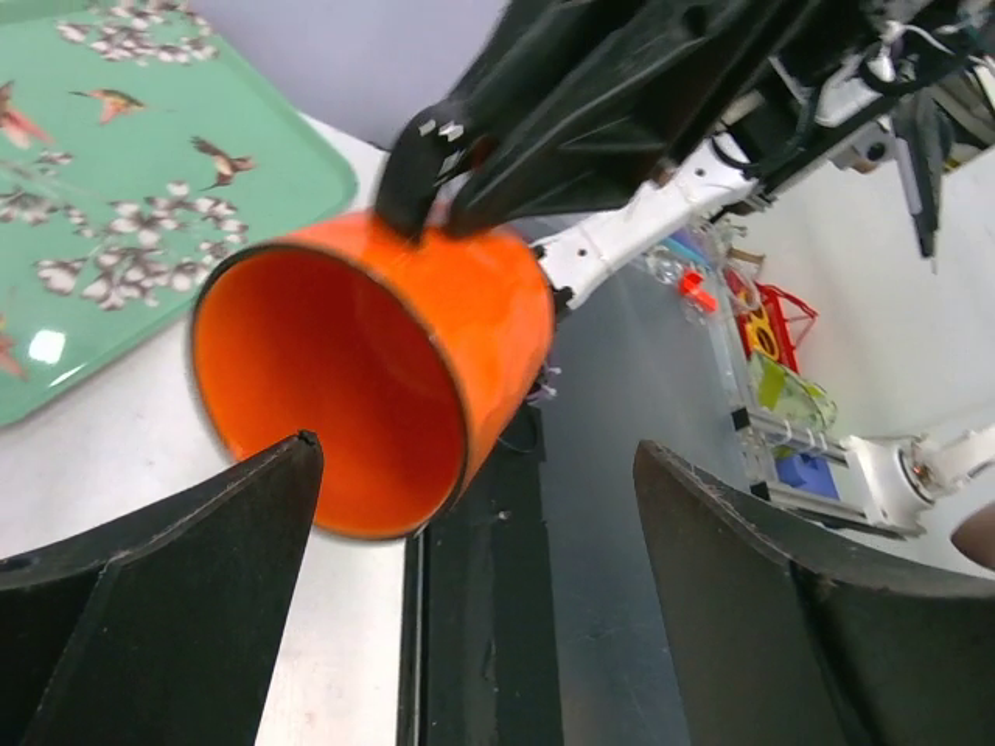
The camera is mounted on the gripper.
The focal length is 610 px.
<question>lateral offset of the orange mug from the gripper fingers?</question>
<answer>30 millimetres left</answer>
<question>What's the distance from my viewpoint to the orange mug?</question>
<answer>roughly 223 millimetres</answer>
